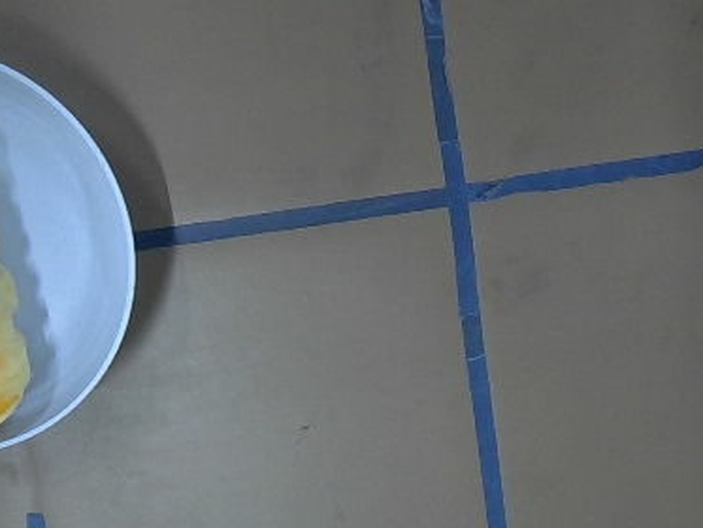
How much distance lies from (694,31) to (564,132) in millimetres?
77

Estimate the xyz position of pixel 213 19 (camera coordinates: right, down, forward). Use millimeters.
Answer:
(-66, -118, 432)

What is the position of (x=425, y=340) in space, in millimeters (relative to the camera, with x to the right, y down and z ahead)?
(38, 39, 448)

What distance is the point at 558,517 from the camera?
457 millimetres

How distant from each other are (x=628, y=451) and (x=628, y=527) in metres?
0.042

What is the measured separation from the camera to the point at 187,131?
442 millimetres

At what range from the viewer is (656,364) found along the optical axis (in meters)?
0.443

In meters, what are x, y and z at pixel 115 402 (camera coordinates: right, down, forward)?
(-0.124, 0.073, 0.465)

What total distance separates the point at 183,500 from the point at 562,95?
288mm

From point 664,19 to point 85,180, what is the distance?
292 millimetres

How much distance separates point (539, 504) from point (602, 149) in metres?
0.187

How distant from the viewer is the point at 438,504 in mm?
460

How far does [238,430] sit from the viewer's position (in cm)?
46.1

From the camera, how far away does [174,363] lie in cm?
45.9

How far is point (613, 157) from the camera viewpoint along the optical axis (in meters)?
0.430

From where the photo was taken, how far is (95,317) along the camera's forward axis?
0.451m

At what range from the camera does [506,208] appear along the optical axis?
1.432 feet

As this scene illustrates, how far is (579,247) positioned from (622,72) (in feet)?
0.286
